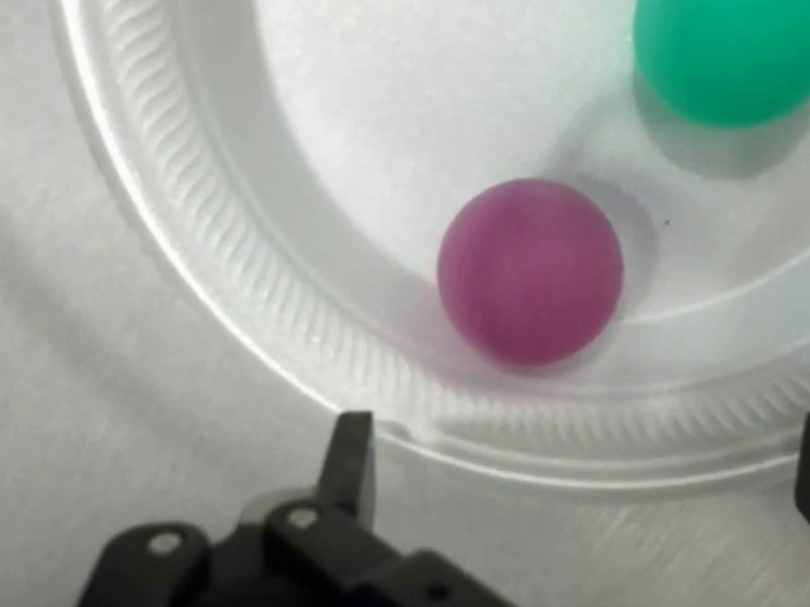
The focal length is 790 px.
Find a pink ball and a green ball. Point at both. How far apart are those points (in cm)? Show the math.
Pink ball: at (531, 273), depth ≈ 16.2 cm
Green ball: at (745, 29), depth ≈ 14.3 cm
Gap in the image plane ≈ 5.6 cm
Depth gap = 16.2 − 14.3 = 1.9 cm
Straight-line distance = √(gap in the image plane² + depth gap²) = √(5.6² + 1.9²) = 5.9 cm
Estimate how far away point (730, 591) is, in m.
0.213
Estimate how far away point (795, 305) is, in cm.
18.5
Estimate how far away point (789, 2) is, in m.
0.141
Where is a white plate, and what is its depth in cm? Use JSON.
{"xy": [243, 215], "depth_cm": 18.2}
